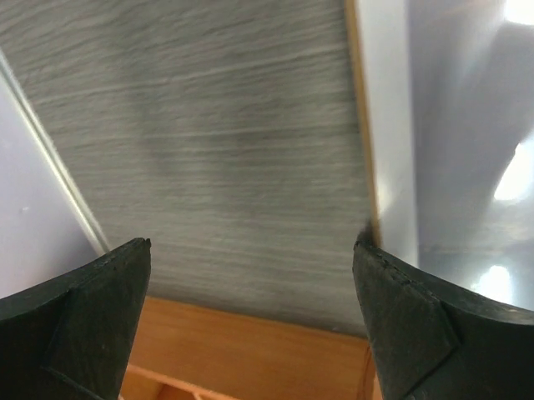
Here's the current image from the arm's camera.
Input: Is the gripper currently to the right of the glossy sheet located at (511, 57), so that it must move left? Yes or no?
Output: no
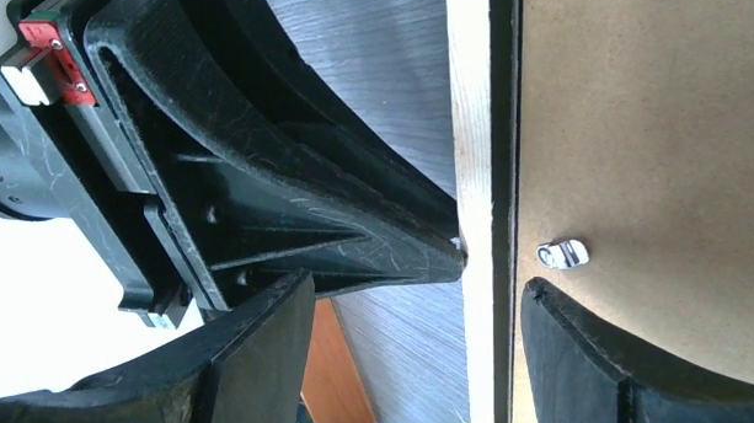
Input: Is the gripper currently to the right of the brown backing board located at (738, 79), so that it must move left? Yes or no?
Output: no
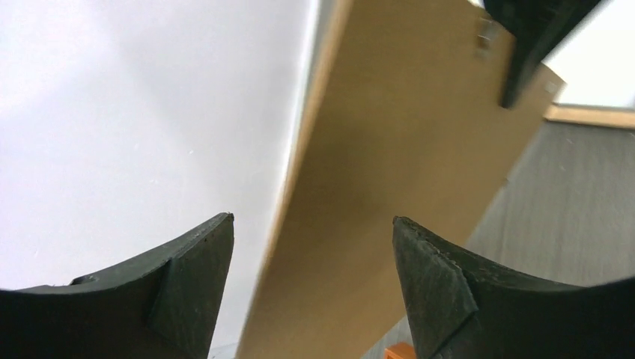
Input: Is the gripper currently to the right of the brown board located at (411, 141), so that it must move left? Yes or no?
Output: no
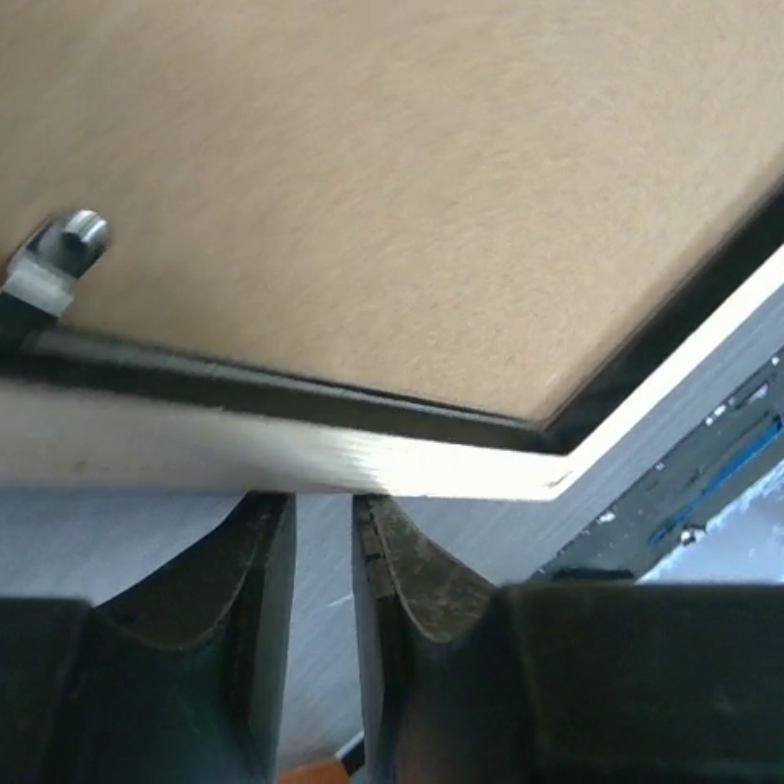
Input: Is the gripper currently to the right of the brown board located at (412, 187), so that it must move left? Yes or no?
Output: no
